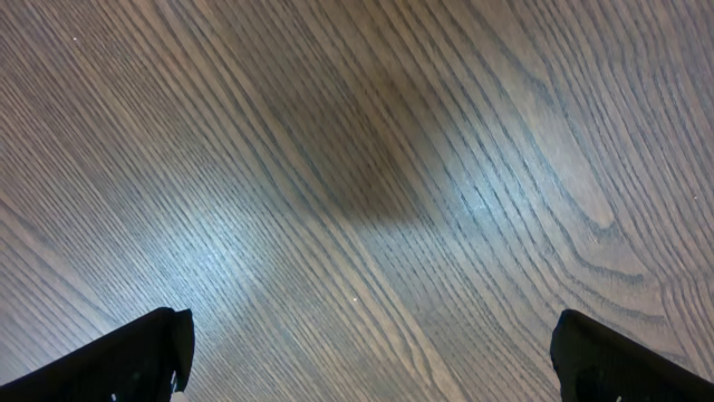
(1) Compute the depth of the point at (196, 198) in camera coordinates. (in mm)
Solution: Around 208 millimeters.
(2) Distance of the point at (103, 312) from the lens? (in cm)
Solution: Around 23.0 centimeters.
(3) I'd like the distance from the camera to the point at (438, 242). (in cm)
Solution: Around 20.7 centimeters.
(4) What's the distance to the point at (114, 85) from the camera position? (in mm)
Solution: Around 194 millimeters.
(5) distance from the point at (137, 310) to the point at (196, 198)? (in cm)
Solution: Around 8.8 centimeters.
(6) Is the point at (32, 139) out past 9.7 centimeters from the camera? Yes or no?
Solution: Yes.
